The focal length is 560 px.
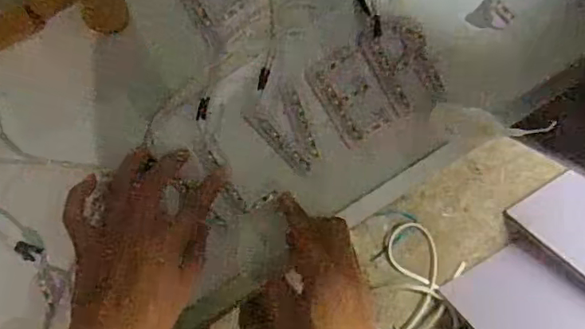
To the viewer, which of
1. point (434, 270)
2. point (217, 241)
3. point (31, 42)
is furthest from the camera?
point (434, 270)

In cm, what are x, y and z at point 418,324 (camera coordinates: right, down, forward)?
(29.7, 37.9, 140.1)

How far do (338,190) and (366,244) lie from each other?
869 millimetres

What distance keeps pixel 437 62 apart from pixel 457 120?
0.055 meters

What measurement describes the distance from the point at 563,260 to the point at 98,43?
1.235m

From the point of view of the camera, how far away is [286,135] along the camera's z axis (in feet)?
1.601

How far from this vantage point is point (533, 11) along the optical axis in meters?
0.524

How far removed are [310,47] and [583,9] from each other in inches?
10.40

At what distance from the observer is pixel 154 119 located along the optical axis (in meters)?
0.466

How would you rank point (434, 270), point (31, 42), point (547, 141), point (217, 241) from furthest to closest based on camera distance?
point (434, 270) → point (547, 141) → point (217, 241) → point (31, 42)

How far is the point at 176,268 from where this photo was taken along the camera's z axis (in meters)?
0.444

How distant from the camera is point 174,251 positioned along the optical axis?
439 mm

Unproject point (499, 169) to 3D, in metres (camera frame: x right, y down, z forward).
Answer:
(0.480, 0.008, 1.357)

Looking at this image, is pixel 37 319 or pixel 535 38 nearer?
pixel 37 319

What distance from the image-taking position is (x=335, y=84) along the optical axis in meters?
0.489

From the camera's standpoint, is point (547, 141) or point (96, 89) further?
point (547, 141)

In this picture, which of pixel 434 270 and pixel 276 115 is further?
pixel 434 270

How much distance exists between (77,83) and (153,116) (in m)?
0.068

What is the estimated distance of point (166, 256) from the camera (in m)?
0.433

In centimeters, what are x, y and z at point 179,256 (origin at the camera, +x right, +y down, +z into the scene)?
(-9.0, 7.3, 44.4)

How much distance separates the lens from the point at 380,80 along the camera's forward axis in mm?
497

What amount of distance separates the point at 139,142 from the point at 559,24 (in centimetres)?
40.1

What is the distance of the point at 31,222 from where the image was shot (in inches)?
18.16
